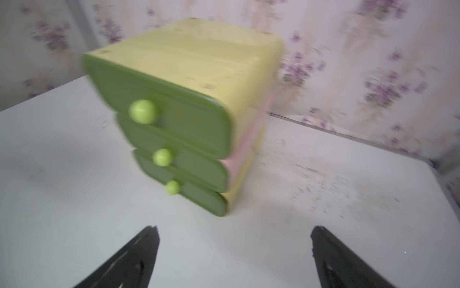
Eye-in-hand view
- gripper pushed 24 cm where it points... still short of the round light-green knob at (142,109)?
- No
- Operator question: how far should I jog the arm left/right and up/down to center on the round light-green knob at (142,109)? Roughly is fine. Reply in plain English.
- The gripper is lined up with the round light-green knob at (142,109) once it moves 9 cm to the left and 4 cm up.
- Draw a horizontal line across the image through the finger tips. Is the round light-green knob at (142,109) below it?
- No.
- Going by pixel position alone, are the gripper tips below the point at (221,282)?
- No.
